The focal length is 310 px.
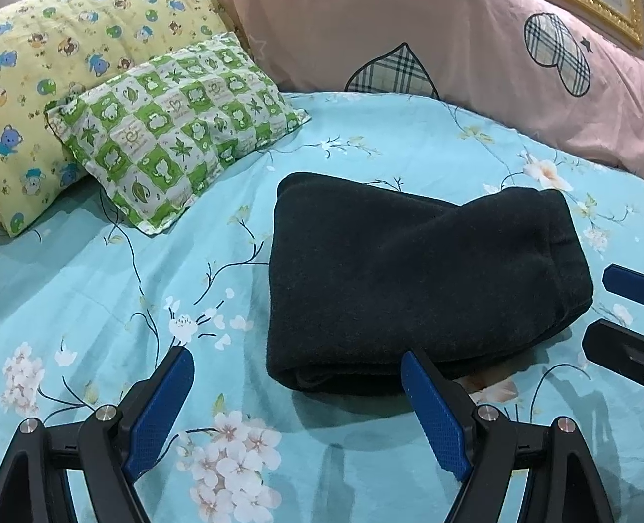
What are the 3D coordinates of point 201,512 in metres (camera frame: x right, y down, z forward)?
(-0.060, 0.132, 0.110)

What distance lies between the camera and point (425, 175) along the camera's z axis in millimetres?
368

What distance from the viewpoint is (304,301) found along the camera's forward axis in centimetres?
15.2

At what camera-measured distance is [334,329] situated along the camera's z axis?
143 mm

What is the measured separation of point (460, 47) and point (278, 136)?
14.64 inches

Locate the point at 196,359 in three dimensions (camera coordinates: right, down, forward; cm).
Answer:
(-8.3, 6.6, 18.5)

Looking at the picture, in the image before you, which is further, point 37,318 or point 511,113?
point 511,113

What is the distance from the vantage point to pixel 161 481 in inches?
4.68

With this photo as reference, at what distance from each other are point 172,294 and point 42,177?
0.234 meters

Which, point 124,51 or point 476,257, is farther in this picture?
point 124,51

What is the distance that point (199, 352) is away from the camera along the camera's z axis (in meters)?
0.189

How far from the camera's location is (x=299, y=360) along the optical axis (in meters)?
0.134

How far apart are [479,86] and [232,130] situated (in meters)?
0.447

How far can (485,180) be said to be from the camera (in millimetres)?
373

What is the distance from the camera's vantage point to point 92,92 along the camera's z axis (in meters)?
0.245

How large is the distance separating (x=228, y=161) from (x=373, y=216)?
253mm

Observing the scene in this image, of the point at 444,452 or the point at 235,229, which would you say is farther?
the point at 235,229

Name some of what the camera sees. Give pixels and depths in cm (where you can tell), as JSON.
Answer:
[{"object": "pants", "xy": [417, 277], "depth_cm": 17.6}, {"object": "pink bolster", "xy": [452, 34], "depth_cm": 39.0}, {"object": "yellow pillow", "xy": [56, 64]}, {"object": "green checked pillow", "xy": [175, 133], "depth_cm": 29.8}, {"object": "bed sheet", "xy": [56, 291], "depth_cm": 20.5}]
